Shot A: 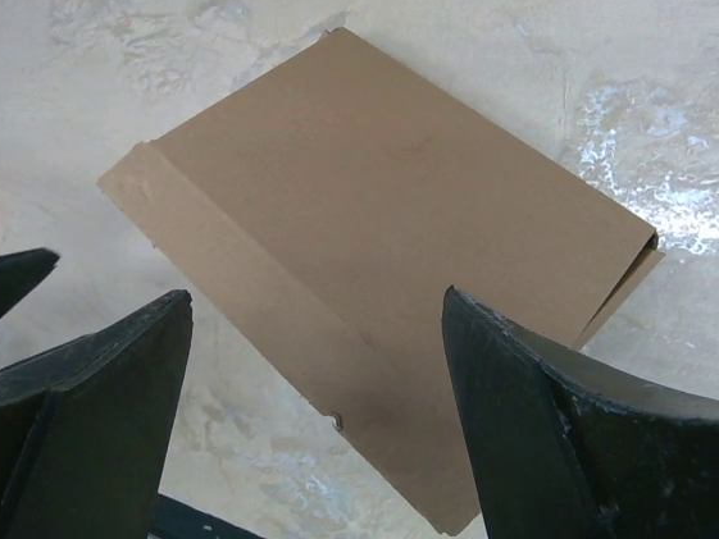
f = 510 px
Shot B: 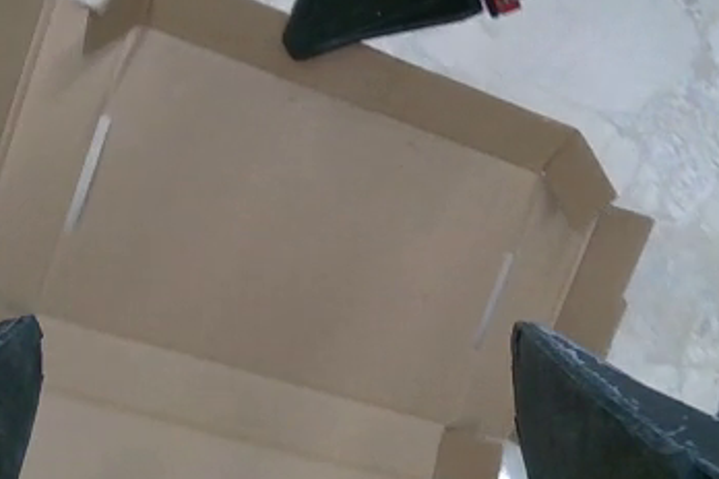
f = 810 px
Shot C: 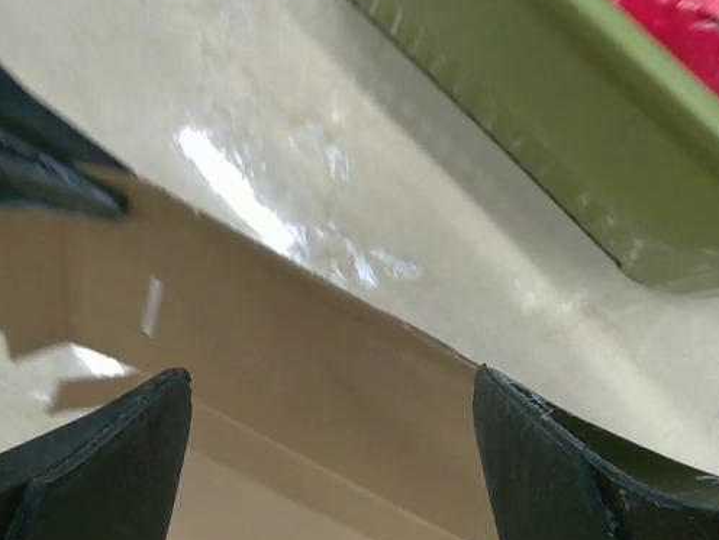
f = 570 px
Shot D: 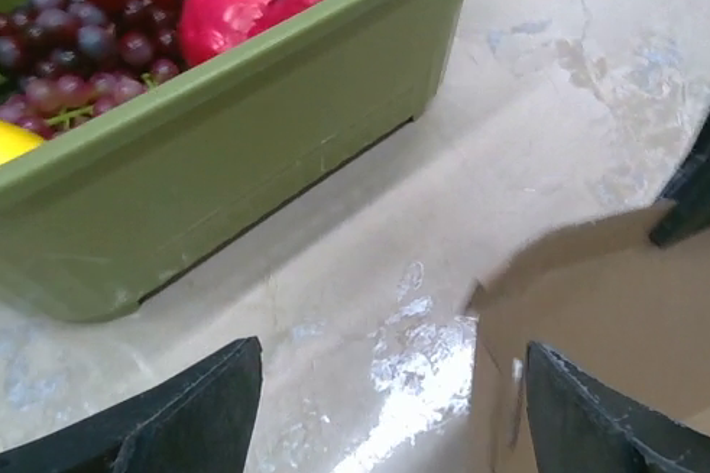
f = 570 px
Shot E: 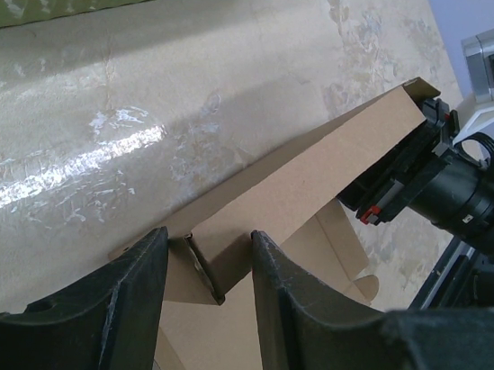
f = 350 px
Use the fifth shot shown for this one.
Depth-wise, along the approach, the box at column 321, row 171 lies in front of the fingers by 0.042 m.
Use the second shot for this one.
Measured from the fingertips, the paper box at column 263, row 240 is 0.202 m away.
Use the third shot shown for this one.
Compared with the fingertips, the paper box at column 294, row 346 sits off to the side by 0.014 m left.
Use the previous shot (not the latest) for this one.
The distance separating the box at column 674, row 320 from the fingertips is 0.179 m.
